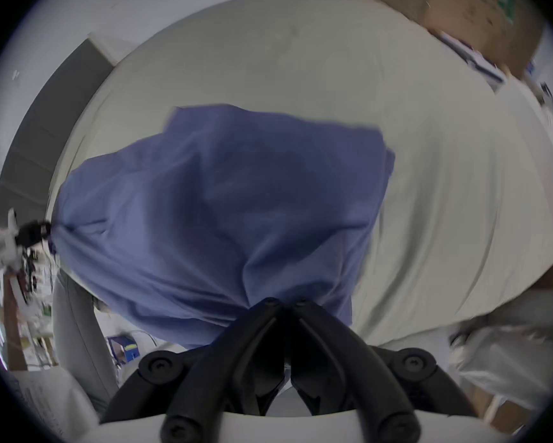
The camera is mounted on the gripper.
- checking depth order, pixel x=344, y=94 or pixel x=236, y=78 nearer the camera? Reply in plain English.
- Comparing how far pixel x=344, y=94 and pixel x=236, y=78 are from the camera, the nearer is pixel x=344, y=94.
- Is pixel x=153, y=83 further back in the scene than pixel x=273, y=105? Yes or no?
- yes
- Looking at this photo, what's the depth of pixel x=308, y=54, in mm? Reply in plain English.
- By my estimate, pixel x=308, y=54 is 147 mm from the camera.
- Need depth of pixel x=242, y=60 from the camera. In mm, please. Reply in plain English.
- Along the camera's viewing axis, pixel x=242, y=60 is 164 mm out.
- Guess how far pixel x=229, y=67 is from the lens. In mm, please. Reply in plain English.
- The camera sees pixel x=229, y=67 at a depth of 165 mm.
